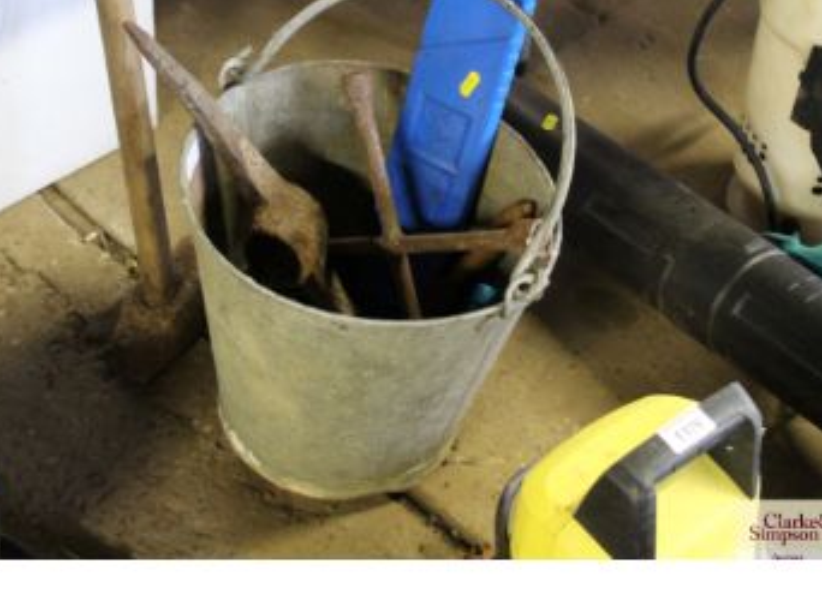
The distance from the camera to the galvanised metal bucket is 1.7 metres.
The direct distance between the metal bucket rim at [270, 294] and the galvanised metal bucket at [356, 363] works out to 0.1 metres.
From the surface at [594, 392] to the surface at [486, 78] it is 0.4 metres.
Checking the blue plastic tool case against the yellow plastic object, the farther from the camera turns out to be the blue plastic tool case.
